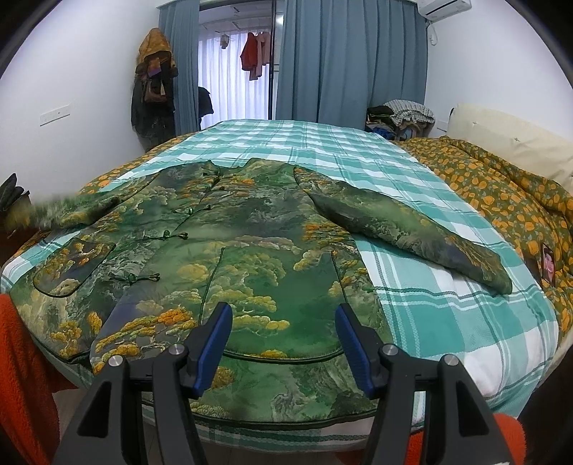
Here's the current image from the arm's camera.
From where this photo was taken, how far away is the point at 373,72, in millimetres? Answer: It's 1692 millimetres away.
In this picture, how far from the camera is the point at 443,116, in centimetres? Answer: About 146.5 centimetres from the camera.
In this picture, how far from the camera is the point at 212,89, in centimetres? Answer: Roughly 312.3 centimetres from the viewpoint.
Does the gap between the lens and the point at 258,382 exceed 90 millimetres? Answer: Yes.
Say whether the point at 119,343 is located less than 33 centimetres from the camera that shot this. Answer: Yes.
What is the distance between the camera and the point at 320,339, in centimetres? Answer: Roughly 17.2 centimetres from the viewpoint.
